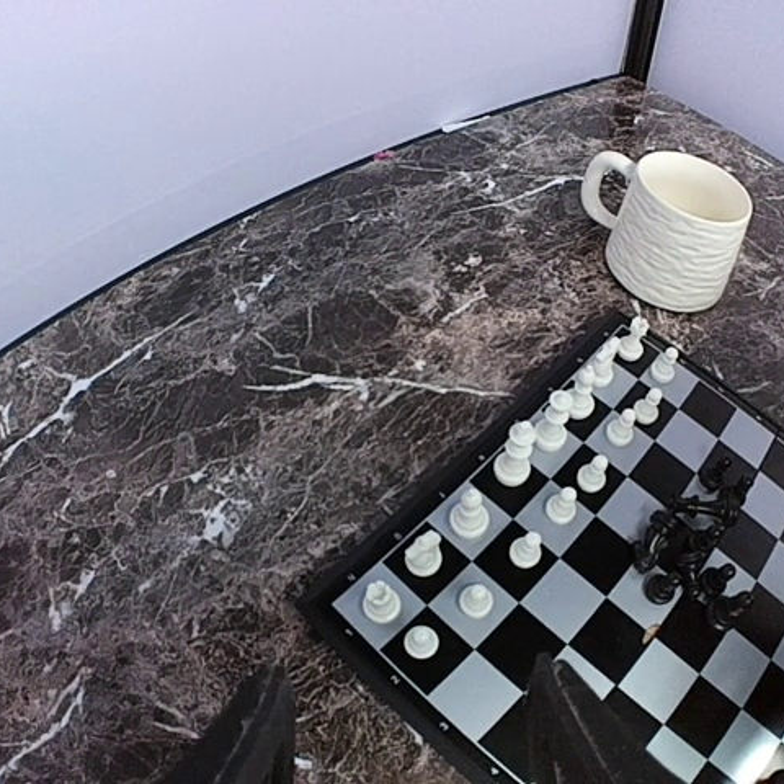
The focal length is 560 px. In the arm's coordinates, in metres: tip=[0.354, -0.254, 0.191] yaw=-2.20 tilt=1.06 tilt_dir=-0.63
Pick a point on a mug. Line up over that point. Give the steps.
Mug: pixel (680, 227)
Going straight down, the gripper lands at: (415, 729)
Offset right in the image ~ 0.182 m
Offset up in the image ~ 0.270 m
Image right, in the arm's axes = (cos(yaw), sin(yaw)) = (cos(-2.20), sin(-2.20)) = (-0.589, -0.808)
Image up, in the arm's axes = (-sin(yaw), cos(yaw)) = (0.808, -0.589)
Move = offset right * image right + offset up * image up = 0.182 * (-0.589, -0.808) + 0.270 * (0.808, -0.589) = (0.111, -0.306) m
New position = tip + move = (0.354, -0.254) + (0.111, -0.306) = (0.465, -0.560) m
Length of the move = sqrt(0.111**2 + (-0.306)**2) = 0.326 m
Lined up already (within 0.02 m)? 0.326 >= 0.02, so no
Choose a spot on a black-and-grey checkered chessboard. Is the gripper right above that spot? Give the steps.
Black-and-grey checkered chessboard: pixel (734, 706)
Going straight down, the gripper lands at: (415, 729)
Offset right in the image ~ 0.157 m
Offset up in the image ~ -0.009 m (as if seen from straight overhead; perspective puts the point's pixel above the landing spot)
Image right, in the arm's axes = (cos(yaw), sin(yaw)) = (cos(-2.20), sin(-2.20)) = (-0.589, -0.808)
Image up, in the arm's axes = (-sin(yaw), cos(yaw)) = (0.808, -0.589)
Move = offset right * image right + offset up * image up = 0.157 * (-0.589, -0.808) + (-0.009) * (0.808, -0.589) = (-0.100, -0.122) m
New position = tip + move = (0.354, -0.254) + (-0.100, -0.122) = (0.254, -0.376) m
Length of the move = sqrt((-0.100)**2 + (-0.122)**2) = 0.158 m
Lined up (within 0.02 m)? 0.158 >= 0.02, so no
